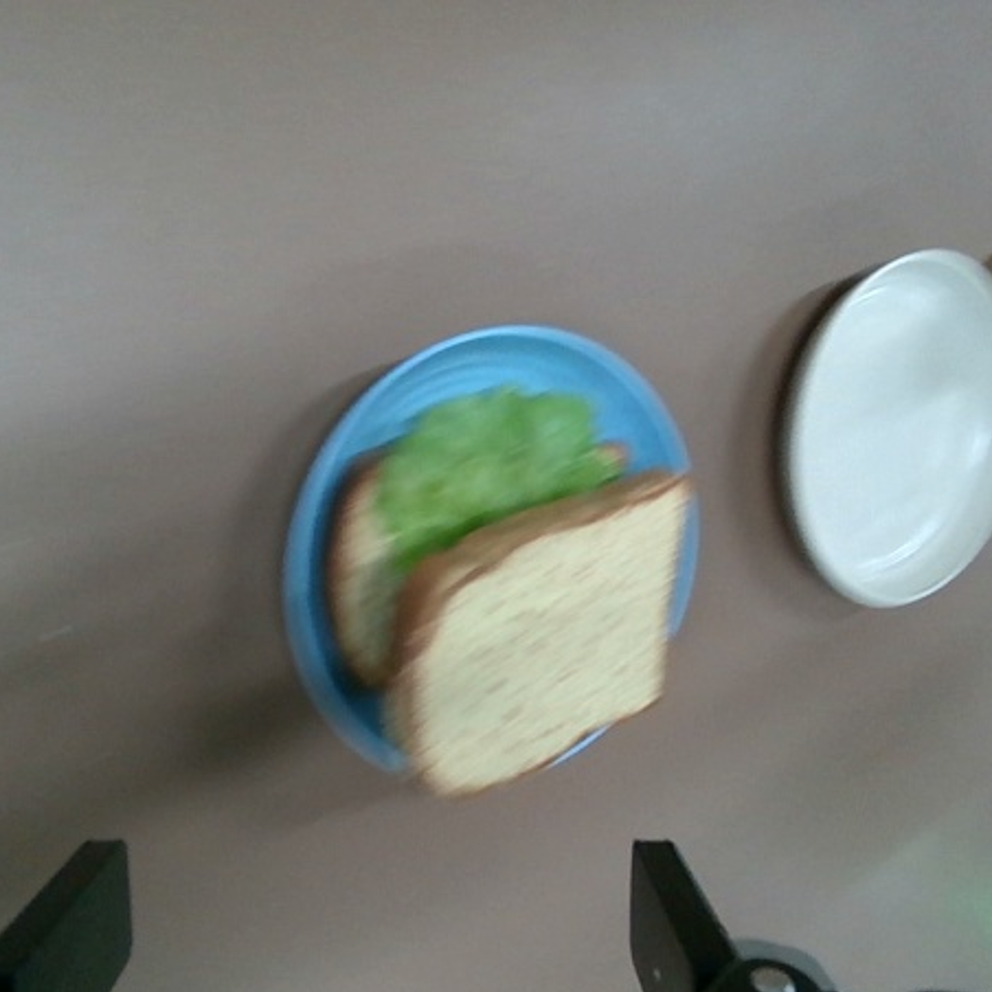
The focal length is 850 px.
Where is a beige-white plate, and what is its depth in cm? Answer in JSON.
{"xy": [900, 429], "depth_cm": 49.7}
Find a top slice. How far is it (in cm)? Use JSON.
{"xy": [545, 633], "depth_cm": 33.1}
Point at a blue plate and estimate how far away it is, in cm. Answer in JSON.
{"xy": [323, 521], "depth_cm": 34.3}
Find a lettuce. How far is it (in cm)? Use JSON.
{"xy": [488, 455], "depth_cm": 34.8}
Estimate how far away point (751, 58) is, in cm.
41.7
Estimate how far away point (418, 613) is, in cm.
29.9
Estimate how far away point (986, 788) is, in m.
0.617
